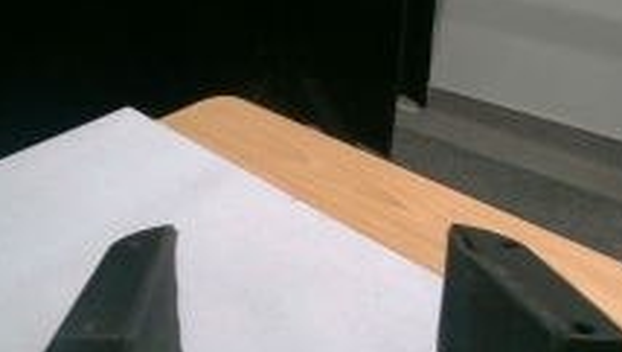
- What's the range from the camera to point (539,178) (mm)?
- 1656 mm
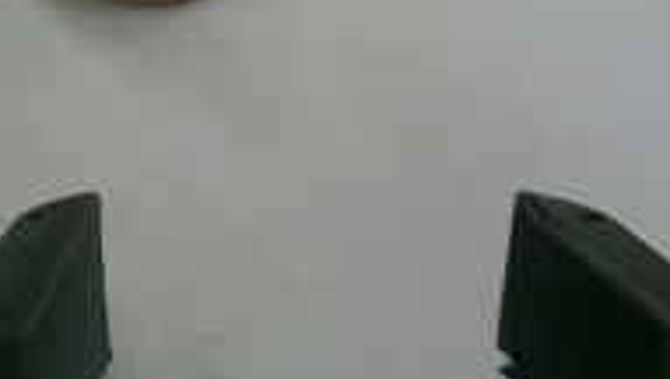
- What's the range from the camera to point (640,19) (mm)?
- 264 mm
